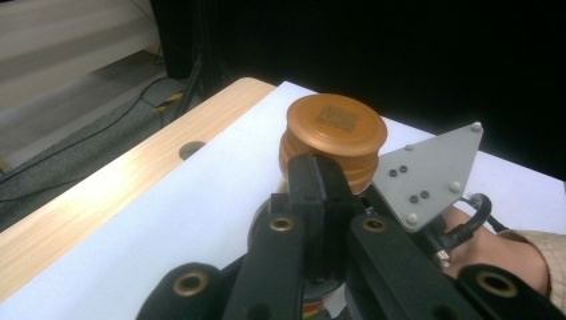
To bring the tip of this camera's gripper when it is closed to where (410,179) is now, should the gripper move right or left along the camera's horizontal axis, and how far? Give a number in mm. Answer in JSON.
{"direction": "right", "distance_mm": 64}

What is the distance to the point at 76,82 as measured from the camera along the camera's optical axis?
1.756 meters

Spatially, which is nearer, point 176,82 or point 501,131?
point 501,131

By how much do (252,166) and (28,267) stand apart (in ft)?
0.924

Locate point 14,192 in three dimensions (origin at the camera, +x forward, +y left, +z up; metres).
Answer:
(1.158, 1.081, -0.134)

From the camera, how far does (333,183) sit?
0.091 metres

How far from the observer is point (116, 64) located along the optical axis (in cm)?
194.5

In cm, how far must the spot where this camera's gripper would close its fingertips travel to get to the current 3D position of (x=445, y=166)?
10.3

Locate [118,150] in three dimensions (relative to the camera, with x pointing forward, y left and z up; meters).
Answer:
(1.381, 0.785, 0.046)

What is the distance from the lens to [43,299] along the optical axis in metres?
0.274

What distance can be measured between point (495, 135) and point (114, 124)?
1664 mm

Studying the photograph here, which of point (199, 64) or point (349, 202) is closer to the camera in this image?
point (349, 202)

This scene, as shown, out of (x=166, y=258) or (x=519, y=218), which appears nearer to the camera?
(x=166, y=258)

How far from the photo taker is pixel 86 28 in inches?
52.06

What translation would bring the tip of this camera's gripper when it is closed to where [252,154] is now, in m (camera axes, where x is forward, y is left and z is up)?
(0.330, 0.054, 0.015)

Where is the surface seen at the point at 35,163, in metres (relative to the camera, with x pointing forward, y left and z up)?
(1.277, 1.099, -0.017)

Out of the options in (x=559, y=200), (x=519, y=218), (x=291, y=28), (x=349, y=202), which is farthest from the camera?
(x=291, y=28)

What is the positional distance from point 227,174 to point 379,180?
0.895ft

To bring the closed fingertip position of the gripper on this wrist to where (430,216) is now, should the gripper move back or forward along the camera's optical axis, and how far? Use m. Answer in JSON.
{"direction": "forward", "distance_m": 0.039}

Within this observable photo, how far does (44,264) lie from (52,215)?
0.069 m

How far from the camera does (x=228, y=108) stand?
558 mm

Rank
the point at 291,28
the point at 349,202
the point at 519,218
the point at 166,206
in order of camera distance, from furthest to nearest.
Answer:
the point at 291,28
the point at 519,218
the point at 166,206
the point at 349,202

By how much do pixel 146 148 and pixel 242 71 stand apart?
0.997 metres

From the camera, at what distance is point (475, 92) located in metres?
0.829

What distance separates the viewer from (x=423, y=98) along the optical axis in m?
0.920

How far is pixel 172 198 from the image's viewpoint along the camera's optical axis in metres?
0.371

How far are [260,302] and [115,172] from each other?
44.1cm
